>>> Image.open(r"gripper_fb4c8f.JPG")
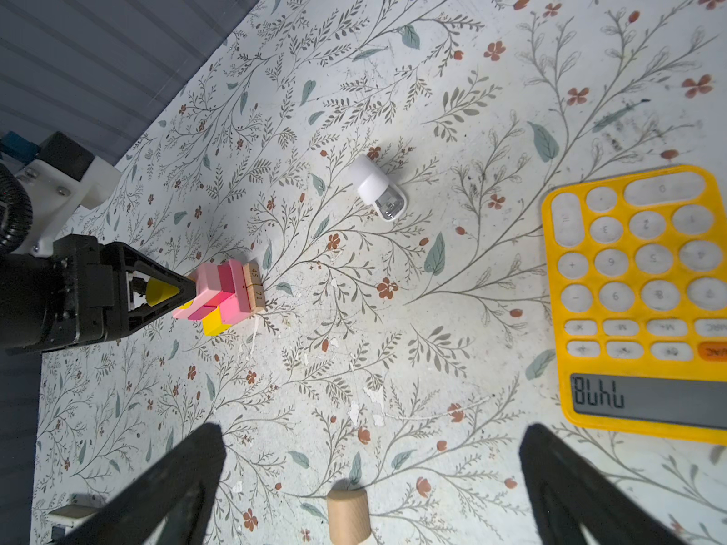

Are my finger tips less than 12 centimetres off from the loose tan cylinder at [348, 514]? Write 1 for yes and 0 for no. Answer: 0
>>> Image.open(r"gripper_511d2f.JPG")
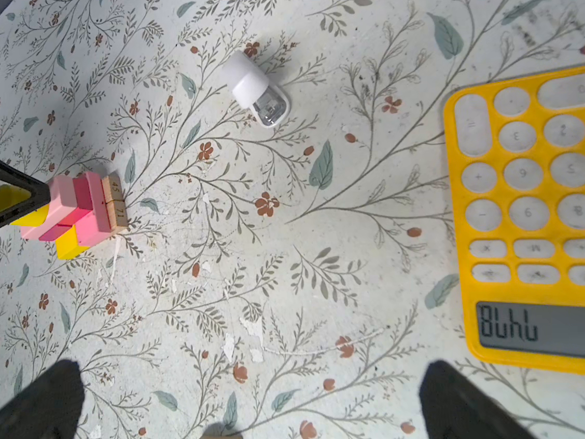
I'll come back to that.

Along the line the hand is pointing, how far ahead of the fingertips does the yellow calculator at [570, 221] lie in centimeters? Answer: 7.9 centimetres
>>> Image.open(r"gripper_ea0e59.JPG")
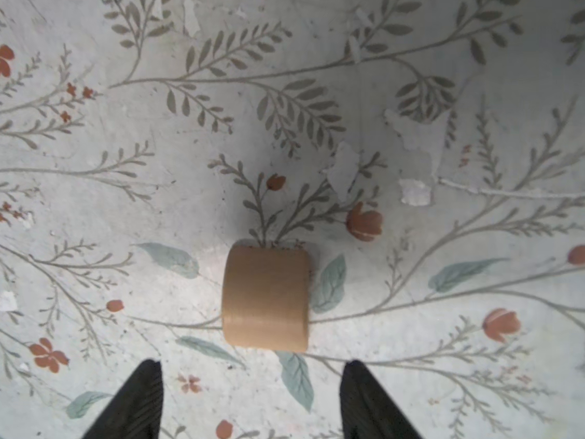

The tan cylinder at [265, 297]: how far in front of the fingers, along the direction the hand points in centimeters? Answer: 2.6 centimetres
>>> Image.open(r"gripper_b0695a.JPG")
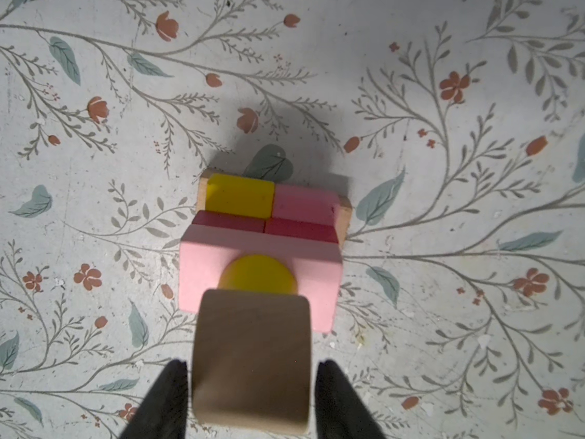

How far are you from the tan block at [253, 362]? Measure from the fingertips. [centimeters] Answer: 1.4 centimetres
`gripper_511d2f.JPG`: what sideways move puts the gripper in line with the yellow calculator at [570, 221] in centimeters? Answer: right: 15.6 centimetres
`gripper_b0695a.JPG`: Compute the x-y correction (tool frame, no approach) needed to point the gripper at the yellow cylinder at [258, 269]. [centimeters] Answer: right: 0.3 centimetres and up: 0.6 centimetres
